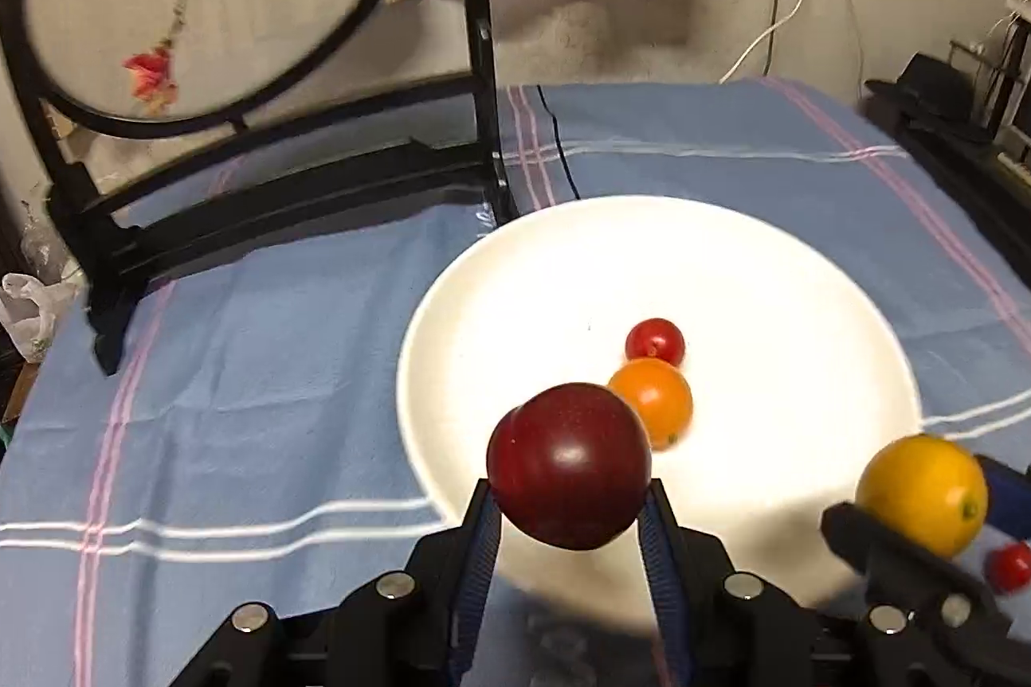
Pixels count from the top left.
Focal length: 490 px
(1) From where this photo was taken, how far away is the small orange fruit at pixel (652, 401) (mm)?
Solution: ~201 mm
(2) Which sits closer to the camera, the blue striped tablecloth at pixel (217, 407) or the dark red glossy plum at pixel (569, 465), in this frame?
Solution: The dark red glossy plum
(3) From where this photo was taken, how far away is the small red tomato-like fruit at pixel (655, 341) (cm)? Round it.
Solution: ~23 cm
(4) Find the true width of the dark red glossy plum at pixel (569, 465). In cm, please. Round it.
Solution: ~4 cm
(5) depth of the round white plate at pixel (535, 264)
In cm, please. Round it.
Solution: ~28 cm
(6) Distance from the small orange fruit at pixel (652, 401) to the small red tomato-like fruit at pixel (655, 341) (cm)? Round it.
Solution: ~4 cm
